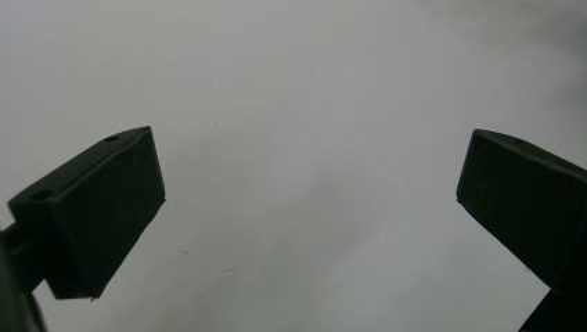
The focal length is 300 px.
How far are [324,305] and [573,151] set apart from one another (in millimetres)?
230

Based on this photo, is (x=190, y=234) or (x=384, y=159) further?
(x=384, y=159)

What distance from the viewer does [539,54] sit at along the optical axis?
0.974 ft

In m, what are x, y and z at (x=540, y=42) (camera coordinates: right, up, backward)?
(0.256, 0.129, -0.309)

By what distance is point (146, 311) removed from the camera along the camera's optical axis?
138mm

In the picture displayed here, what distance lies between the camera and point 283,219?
17.1 centimetres

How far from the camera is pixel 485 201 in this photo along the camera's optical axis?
0.256 feet

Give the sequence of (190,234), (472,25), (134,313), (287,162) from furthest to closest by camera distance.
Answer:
(472,25)
(287,162)
(190,234)
(134,313)

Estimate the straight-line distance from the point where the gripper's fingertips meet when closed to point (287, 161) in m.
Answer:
0.086

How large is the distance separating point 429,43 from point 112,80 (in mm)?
272

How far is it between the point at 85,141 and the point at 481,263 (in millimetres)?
246

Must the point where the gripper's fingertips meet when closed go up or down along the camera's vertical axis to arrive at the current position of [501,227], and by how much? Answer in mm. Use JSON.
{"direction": "down", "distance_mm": 20}

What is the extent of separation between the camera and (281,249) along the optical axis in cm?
16.2

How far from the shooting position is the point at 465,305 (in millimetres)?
159

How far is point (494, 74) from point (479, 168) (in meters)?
0.247

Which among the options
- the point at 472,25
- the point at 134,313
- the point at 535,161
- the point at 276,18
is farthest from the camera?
the point at 472,25

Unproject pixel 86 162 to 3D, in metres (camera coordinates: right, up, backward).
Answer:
(-0.046, 0.001, -0.067)

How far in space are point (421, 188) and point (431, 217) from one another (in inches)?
0.79

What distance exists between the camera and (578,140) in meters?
0.237

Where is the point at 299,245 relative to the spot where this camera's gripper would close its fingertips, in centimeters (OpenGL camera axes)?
(-0.1, -4.8, -5.7)

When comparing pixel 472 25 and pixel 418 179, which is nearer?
pixel 418 179

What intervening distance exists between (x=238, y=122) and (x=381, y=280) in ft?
0.432

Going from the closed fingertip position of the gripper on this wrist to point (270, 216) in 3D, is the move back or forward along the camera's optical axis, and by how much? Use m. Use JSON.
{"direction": "forward", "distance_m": 0.064}

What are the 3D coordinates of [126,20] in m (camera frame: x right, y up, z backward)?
(-0.139, 0.121, -0.247)

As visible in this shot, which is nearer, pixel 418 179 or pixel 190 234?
pixel 190 234

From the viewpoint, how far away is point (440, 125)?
22.8 cm

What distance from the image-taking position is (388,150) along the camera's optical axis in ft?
0.683
